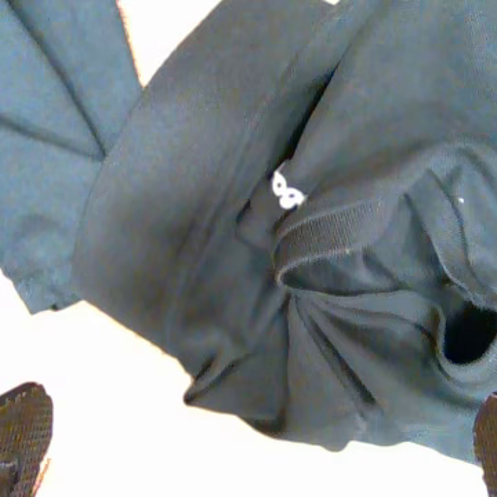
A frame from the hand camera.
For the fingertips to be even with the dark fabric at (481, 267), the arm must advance 11.1 cm.
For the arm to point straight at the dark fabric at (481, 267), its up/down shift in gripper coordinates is 2.5 cm down.
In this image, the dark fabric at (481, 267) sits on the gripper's right.
